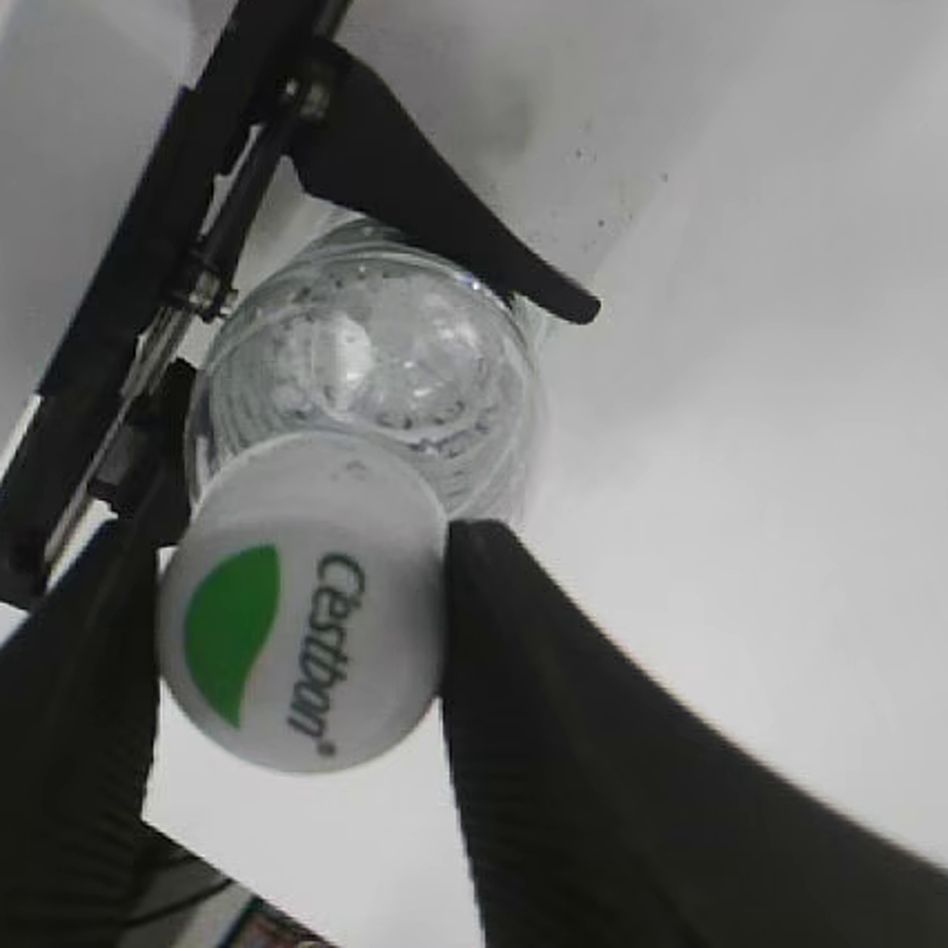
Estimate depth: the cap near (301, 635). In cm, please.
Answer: Roughly 11.0 cm.
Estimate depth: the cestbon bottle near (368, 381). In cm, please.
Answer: Roughly 17.5 cm.
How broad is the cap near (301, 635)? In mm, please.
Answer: I'd say 29 mm.
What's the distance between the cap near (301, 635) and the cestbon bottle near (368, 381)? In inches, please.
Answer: I get 2.8 in.
